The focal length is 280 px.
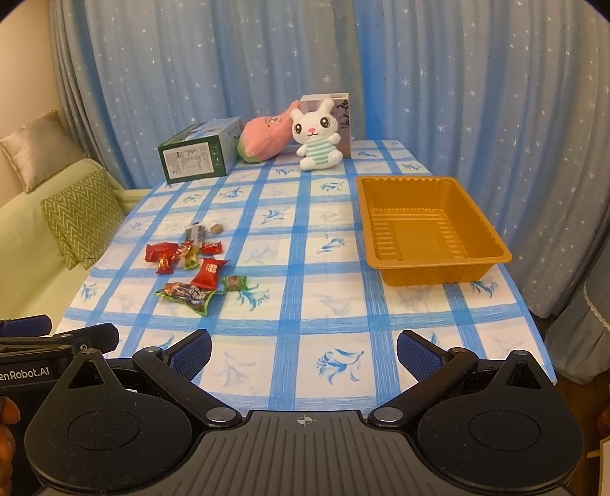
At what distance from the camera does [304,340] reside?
0.354 metres

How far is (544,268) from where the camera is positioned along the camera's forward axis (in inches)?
39.34

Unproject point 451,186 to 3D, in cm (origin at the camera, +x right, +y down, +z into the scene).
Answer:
(30.2, -15.9, 51.5)

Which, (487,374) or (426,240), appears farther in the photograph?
(426,240)

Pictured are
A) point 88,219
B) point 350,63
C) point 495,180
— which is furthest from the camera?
point 88,219

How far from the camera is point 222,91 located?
96.1cm

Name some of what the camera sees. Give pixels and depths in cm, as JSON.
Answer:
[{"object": "empty orange plastic tray", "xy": [426, 228], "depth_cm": 50.9}]

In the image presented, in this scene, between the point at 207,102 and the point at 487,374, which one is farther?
the point at 207,102

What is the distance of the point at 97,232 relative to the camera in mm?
1125

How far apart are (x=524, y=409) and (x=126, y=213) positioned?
1680 mm

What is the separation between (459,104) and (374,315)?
824 mm

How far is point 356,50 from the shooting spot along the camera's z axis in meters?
0.736

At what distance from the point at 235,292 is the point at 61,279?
126.2 centimetres

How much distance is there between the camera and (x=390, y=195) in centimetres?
55.2

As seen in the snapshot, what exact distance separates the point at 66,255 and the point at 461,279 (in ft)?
5.148

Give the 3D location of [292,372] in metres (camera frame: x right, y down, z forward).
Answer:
(-0.015, 0.128, 0.320)

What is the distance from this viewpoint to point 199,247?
1.651 ft

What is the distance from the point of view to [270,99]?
0.952 m
